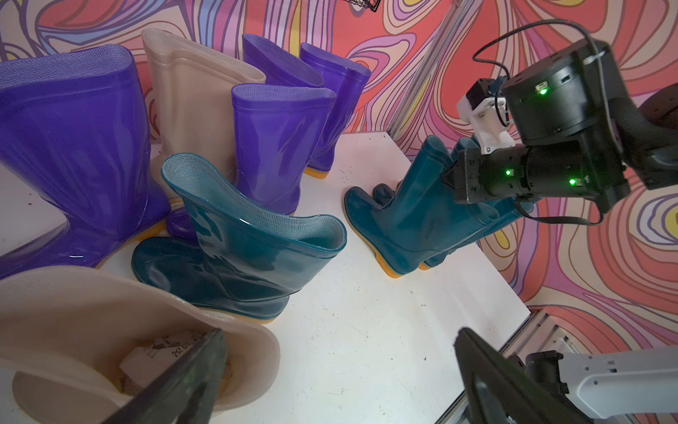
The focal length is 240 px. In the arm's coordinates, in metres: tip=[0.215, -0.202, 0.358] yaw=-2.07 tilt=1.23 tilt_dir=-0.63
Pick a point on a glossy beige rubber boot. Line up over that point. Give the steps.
Glossy beige rubber boot: pixel (194, 74)
Going straight down, the gripper lands at: (253, 411)
Offset right in the picture: about -0.184 m
Offset up in the picture: about 0.329 m
Picture right, in the arm's axes = (cos(yaw), sin(yaw)) = (cos(-2.07), sin(-2.07)) = (-0.479, -0.878)
Picture up, in the arm's axes = (-sin(yaw), cos(yaw)) = (0.878, -0.479)
Move = offset right * picture right + offset up * picture up = -0.184 * (-0.479, -0.878) + 0.329 * (0.878, -0.479) = (0.377, 0.004) m
Goal = tip + move = (0.215, -0.202) + (0.377, 0.004) = (0.592, -0.198) m
Distance to move = sqrt(0.377^2 + 0.004^2) = 0.377 m
Lined up already (within 0.02 m)? 0.377 >= 0.02, so no
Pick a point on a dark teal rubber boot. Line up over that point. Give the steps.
Dark teal rubber boot: pixel (262, 252)
Going straight down, the gripper lands at: (253, 411)
Offset right in the picture: about -0.037 m, after correcting for the viewing angle (in raw pixels, the point is right of the landing spot)
Offset up in the picture: about 0.093 m
Picture right, in the arm's axes = (cos(yaw), sin(yaw)) = (cos(-2.07), sin(-2.07)) = (-0.479, -0.878)
Picture up, in the arm's axes = (-sin(yaw), cos(yaw)) = (0.878, -0.479)
Move = offset right * picture right + offset up * picture up = -0.037 * (-0.479, -0.878) + 0.093 * (0.878, -0.479) = (0.099, -0.012) m
Goal = tip + move = (0.215, -0.202) + (0.099, -0.012) = (0.314, -0.214) m
Distance to move = sqrt(0.099^2 + (-0.012)^2) = 0.100 m
Lined up already (within 0.02 m)? 0.100 >= 0.02, so no
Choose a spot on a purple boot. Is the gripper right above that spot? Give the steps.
Purple boot: pixel (74, 119)
Going straight down, the gripper lands at: (253, 411)
Offset right in the picture: about -0.244 m
Offset up in the picture: about 0.195 m
Picture right, in the arm's axes = (cos(yaw), sin(yaw)) = (cos(-2.07), sin(-2.07)) = (-0.479, -0.878)
Picture up, in the arm's axes = (-sin(yaw), cos(yaw)) = (0.878, -0.479)
Move = offset right * picture right + offset up * picture up = -0.244 * (-0.479, -0.878) + 0.195 * (0.878, -0.479) = (0.288, 0.121) m
Goal = tip + move = (0.215, -0.202) + (0.288, 0.121) = (0.503, -0.081) m
Distance to move = sqrt(0.288^2 + 0.121^2) = 0.312 m
Lined up (within 0.02 m)? 0.312 >= 0.02, so no
